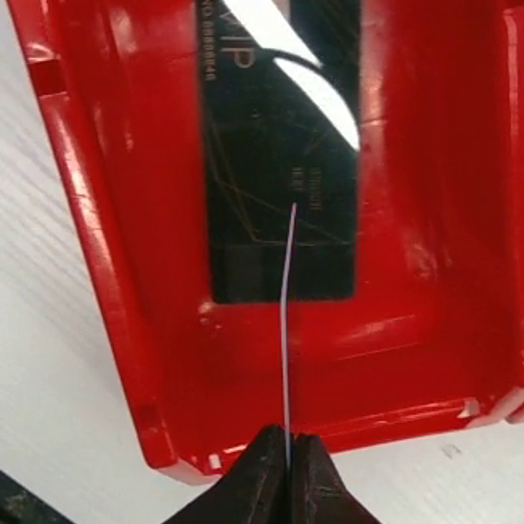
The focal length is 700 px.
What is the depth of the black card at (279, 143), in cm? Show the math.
Physical size: about 5.4 cm
Endpoints: (201, 143), (359, 143)
Size in the image = 359 - 201 = 158 px
Depth = focal length * physical size / size in the image = 700 * 5.4 / 158 = 23.9 cm
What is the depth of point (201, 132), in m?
0.235
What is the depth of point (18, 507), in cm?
29.5
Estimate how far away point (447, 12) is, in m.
0.208
